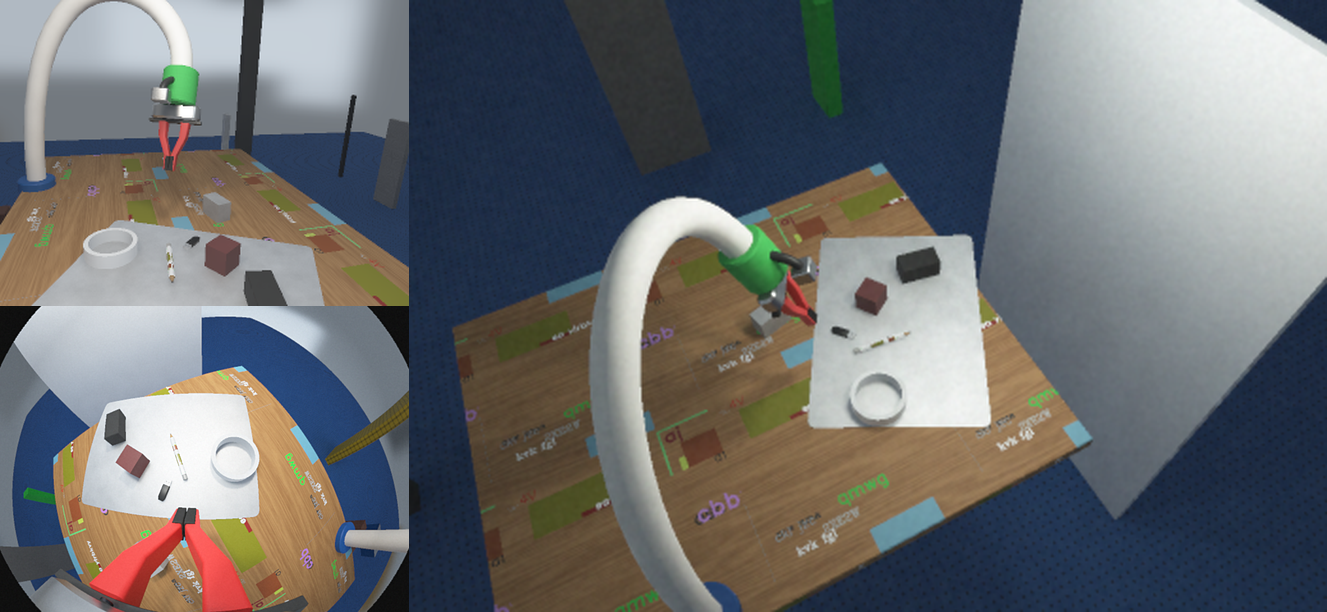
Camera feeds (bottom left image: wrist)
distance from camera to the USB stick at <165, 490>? 24.3 cm
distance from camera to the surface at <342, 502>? 103.5 cm
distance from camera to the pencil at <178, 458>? 26.3 cm
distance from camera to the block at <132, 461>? 22.5 cm
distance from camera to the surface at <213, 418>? 30.4 cm
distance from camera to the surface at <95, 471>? 25.9 cm
